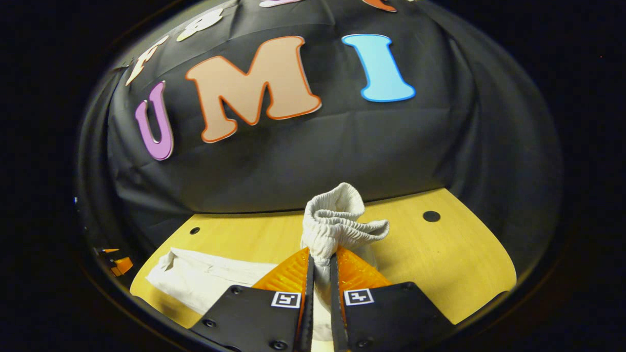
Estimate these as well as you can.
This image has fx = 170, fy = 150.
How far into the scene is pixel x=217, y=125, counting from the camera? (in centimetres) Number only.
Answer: 36.8
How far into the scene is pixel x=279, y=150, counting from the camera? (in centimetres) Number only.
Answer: 40.1
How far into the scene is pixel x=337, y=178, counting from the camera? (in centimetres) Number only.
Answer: 43.2
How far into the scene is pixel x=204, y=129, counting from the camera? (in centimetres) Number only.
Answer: 37.2
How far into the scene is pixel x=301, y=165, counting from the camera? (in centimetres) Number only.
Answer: 41.9
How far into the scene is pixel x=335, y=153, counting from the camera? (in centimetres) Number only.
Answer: 40.0
